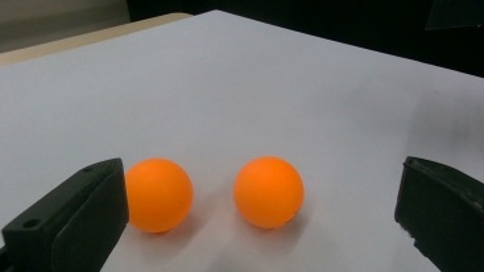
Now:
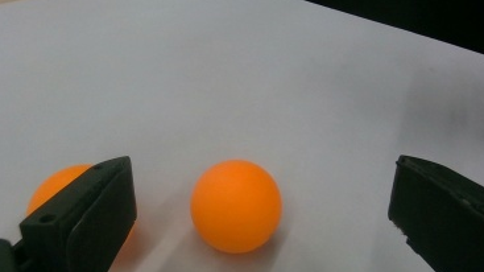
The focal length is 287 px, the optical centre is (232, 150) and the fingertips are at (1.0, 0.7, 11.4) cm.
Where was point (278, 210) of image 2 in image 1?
[301, 195]
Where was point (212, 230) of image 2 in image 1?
[250, 210]
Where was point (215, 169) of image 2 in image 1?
[252, 163]
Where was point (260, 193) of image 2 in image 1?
[286, 182]
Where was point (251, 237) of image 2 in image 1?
[279, 215]
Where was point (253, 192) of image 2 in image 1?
[282, 177]
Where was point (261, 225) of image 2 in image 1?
[287, 206]
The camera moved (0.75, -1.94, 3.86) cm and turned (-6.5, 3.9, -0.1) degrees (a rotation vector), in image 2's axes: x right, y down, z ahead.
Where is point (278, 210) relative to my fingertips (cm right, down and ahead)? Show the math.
In image 1: (301, 195)
Lens distortion: small
Without the rotation = (301, 195) rotated by (6.5, -3.9, 0.1) degrees = (280, 162)
Parallax in y = 162 − 210 = -48 px
Pixels from centre = 162 − 150 = 12 px
Depth = (focal length × move down − pixels from centre × move ahead) / parallax = (287 × (-1.94) − 12 × 3.86) / (-48) = (-556.78 − 46.32) / (-48) = -603.1 / (-48) = 12.6 cm
Right of the camera = (x − centre x) × depth / focal length = (278 − 232) × 12.6 / 287 = 2.0 cm
Down from the camera = (y − centre y) × depth / focal length = (210 − 150) × 12.6 / 287 = 2.6 cm
From the fingertips = (right, down, depth) − fingertips = (2.0, 2.6, 12.6) − (1.0, 0.7, 11.4) = (1.0, 1.9, 1.2) cm
Between the fingers? no
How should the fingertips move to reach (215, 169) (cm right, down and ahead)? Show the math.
In image 1: (252, 163)
Lens distortion: small
Without the rotation = (252, 163) rotated by (6.5, -3.9, 0.1) degrees = (232, 130)
Parallax in y = 130 − 169 = -39 px
Pixels from centre = 130 − 150 = -20 px
Depth = (focal length × move down − pixels from centre × move ahead) / parallax = (287 × (-1.94) − (-20) × 3.86) / (-39) = (-556.78 − (-77.2)) / (-39) = -479.58 / (-39) = 12.3 cm
Right of the camera = (x − centre x) × depth / focal length = (215 − 232) × 12.3 / 287 = -0.7 cm
Down from the camera = (y − centre y) × depth / focal length = (169 − 150) × 12.3 / 287 = 0.8 cm
From the fingertips = (right, down, depth) − fingertips = (-0.7, 0.8, 12.3) − (1.0, 0.7, 11.4) = (-1.7, 0.1, 0.9) cm
Between the fingers? maybe
